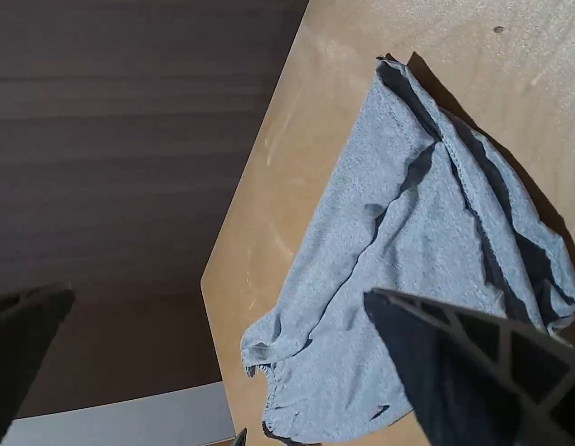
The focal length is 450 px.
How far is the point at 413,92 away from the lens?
29.1cm

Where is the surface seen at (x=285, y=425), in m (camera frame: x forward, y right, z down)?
(0.505, 0.001, 0.227)

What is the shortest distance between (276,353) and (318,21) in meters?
0.362

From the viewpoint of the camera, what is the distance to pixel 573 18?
0.651 feet

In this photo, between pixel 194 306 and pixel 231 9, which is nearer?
pixel 231 9

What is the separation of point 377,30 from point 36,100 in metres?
0.989

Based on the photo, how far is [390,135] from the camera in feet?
0.984

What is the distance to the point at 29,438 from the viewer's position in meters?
1.387

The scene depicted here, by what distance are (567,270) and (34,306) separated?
231 mm

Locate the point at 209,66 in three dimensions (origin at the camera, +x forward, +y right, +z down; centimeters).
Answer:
(109.7, -19.5, -40.1)

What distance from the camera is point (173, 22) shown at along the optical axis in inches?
37.20

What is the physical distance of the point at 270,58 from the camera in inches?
44.96

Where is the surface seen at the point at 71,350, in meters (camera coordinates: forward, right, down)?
(1.968, -0.990, 0.618)

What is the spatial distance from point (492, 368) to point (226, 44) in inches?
43.14

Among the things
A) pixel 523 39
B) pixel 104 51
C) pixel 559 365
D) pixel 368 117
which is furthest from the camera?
pixel 104 51

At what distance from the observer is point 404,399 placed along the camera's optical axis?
1.162 feet

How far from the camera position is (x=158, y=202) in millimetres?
1583

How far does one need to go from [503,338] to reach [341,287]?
0.345 m

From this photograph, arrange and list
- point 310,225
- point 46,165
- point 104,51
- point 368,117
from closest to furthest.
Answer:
point 368,117
point 310,225
point 104,51
point 46,165

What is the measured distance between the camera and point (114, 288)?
2.152 metres

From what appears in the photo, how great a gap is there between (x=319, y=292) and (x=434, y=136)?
209 millimetres

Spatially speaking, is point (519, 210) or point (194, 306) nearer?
point (519, 210)

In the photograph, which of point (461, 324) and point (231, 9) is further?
point (231, 9)
